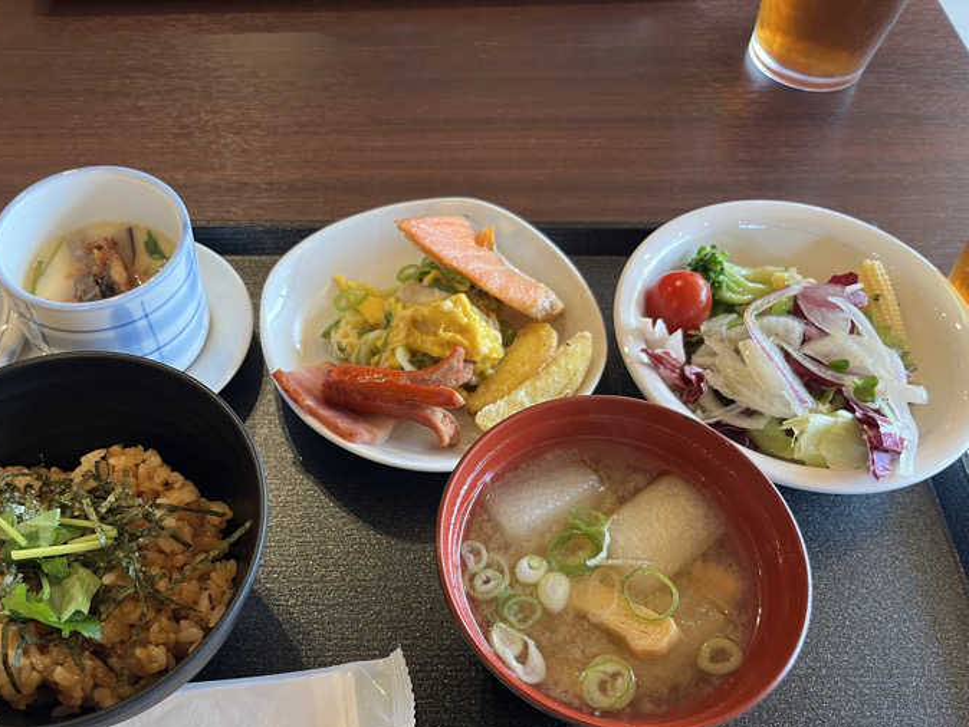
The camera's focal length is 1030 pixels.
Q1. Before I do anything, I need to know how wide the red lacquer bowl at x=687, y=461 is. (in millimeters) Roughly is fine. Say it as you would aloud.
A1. One hundred nineteen millimetres

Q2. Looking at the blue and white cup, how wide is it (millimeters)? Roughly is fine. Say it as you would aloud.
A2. Seventy-eight millimetres

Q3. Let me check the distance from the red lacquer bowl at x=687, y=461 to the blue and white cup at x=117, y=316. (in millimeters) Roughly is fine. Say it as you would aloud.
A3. Two hundred two millimetres

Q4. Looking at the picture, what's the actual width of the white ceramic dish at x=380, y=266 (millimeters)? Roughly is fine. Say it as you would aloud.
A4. One hundred thirty-eight millimetres

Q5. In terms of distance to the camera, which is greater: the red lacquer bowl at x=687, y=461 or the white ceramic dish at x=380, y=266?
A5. The white ceramic dish

